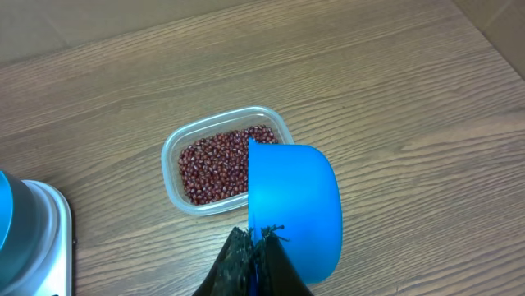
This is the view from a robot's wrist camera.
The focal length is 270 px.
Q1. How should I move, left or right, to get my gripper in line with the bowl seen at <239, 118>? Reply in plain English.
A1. Left, that's it.

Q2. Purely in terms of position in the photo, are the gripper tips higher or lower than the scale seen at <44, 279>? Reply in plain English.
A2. In the photo, the gripper tips appear higher than the scale seen at <44, 279>.

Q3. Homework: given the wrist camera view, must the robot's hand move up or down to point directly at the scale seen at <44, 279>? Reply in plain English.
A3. Shift down, then it points at the scale seen at <44, 279>.

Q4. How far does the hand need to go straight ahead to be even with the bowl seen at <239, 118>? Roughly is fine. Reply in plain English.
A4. 26 centimetres or so.

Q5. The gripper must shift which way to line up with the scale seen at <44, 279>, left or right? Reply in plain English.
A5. Left, I think.

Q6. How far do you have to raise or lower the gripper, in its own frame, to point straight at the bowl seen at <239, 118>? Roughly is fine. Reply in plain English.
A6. In gripper coordinates, the vertical correction needed to align with the bowl seen at <239, 118> is 4 centimetres down.

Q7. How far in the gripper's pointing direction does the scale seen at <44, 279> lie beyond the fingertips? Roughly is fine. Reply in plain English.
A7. 15 centimetres more.

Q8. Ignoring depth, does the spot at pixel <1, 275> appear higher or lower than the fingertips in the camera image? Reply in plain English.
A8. The spot at pixel <1, 275> is lower in the camera image.

